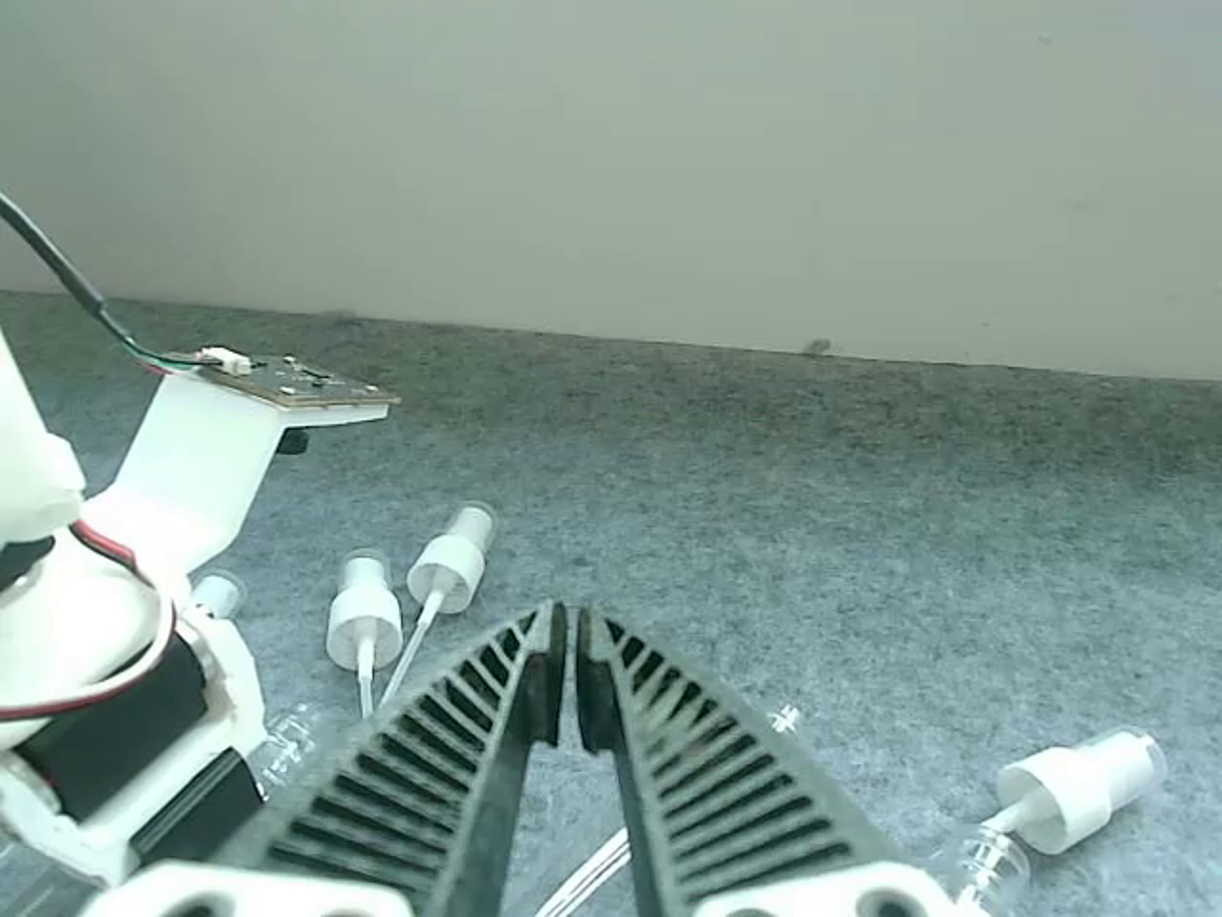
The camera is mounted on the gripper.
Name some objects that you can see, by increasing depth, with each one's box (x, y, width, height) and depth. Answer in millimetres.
1. clear plastic bottle: [926, 825, 105, 92], 216 mm
2. white spray bottle cap: [997, 728, 170, 126], 217 mm
3. clear plastic bottle: [248, 703, 75, 96], 257 mm
4. thin white tube: [357, 634, 17, 84], 267 mm
5. white spray bottle cap: [327, 550, 76, 121], 270 mm
6. white spray bottle cap: [191, 569, 57, 50], 287 mm
7. white spray bottle cap: [407, 502, 89, 111], 291 mm

